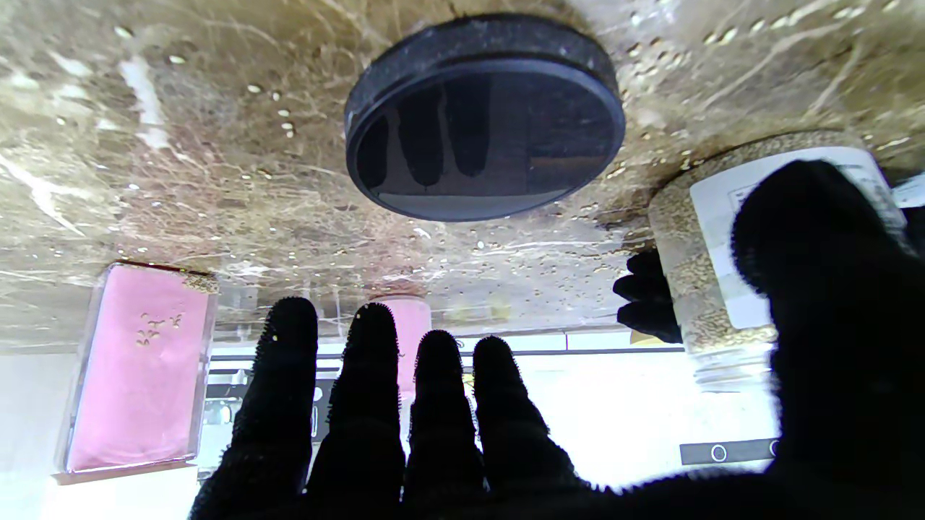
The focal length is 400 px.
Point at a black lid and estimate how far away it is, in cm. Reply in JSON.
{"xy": [486, 125], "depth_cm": 11.1}
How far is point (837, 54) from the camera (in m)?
0.113
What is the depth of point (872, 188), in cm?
14.1
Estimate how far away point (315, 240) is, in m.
0.209
